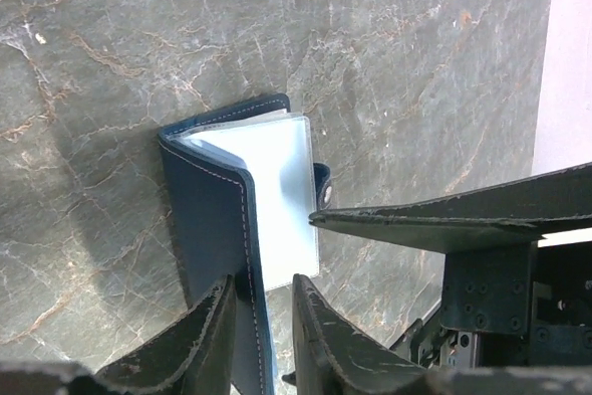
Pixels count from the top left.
Operator: Tell me how much farther the gripper must advance to line up with the card holder at (x=209, y=183). Round it. Spell it out.
Robot: Three centimetres
Operator: If you want to line up with the card holder at (x=209, y=183), is it a left or a right move?
Robot: Left
